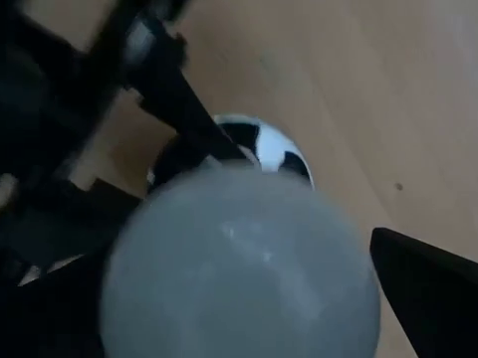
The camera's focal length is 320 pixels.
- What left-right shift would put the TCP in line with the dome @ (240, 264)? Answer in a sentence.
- For the fingers to line up with the dome @ (240, 264), the hand should shift 9 mm left.
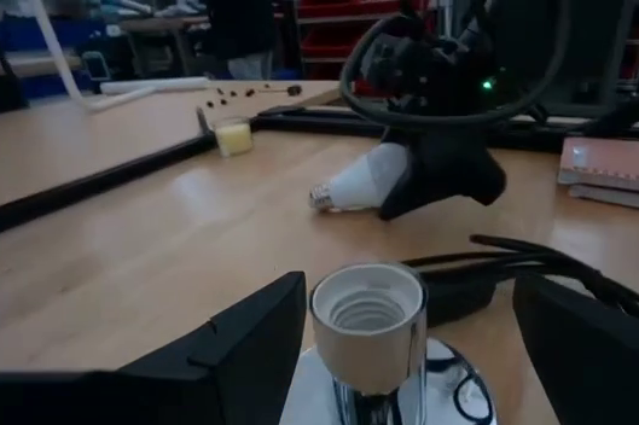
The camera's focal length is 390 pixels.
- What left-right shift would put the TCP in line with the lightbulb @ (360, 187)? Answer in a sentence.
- For the fingers to line up with the lightbulb @ (360, 187), the hand should shift 23 mm left.
